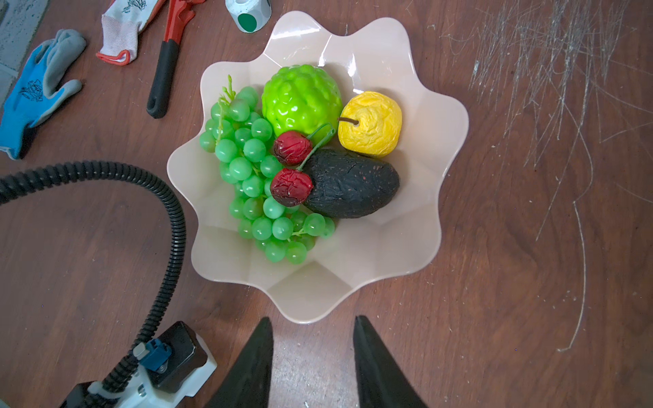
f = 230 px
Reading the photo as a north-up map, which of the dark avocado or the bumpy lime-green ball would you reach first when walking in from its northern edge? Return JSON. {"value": "the bumpy lime-green ball"}
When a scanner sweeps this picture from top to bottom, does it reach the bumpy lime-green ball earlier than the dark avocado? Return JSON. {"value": "yes"}
